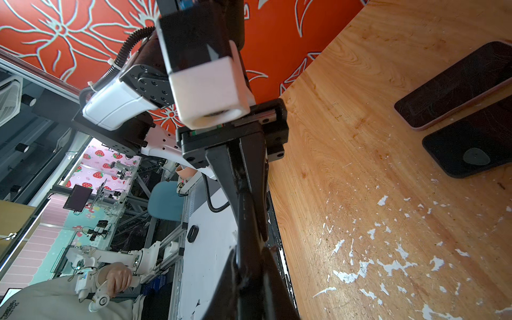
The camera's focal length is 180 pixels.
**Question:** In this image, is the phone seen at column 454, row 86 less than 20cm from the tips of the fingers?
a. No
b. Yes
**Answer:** a.

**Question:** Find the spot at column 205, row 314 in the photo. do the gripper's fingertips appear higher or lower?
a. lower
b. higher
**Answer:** b.

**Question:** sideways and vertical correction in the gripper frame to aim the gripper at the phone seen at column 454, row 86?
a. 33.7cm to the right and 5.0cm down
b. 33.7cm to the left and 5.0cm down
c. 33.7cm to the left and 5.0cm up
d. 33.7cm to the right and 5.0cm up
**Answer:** d.

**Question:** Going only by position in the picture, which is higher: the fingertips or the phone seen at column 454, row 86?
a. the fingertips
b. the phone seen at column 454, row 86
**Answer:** b.

